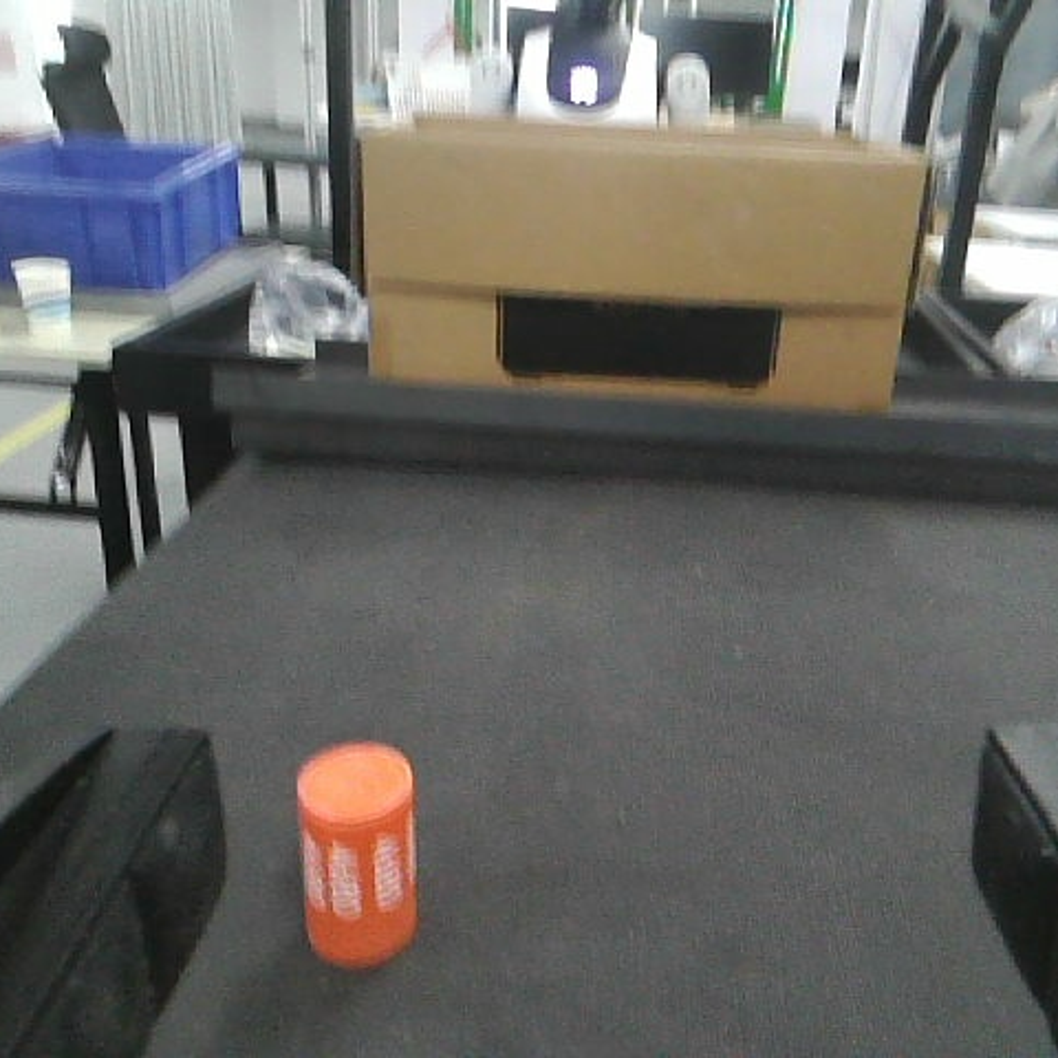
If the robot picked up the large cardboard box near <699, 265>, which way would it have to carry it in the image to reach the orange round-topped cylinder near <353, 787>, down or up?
Down
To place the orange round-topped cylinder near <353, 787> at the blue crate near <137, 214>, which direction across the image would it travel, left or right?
Left
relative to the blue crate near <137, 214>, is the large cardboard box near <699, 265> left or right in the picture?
Right
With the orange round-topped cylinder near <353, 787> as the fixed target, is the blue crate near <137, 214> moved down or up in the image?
Down
